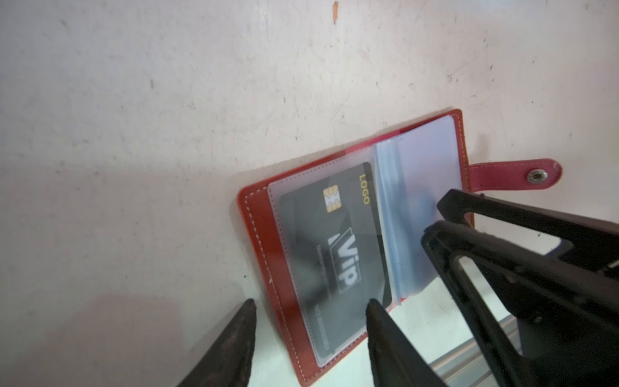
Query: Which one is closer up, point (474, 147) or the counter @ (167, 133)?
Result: The counter @ (167, 133).
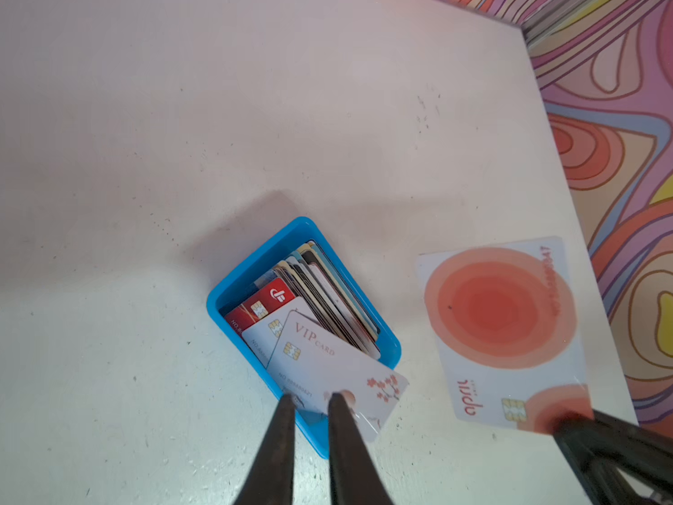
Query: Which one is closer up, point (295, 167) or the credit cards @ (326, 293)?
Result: The credit cards @ (326, 293).
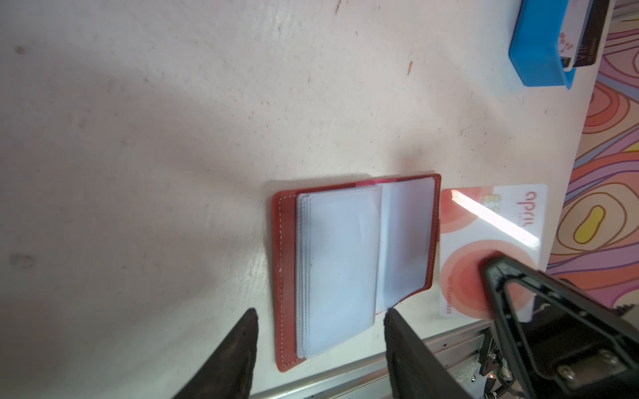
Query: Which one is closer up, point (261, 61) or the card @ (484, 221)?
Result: Point (261, 61).
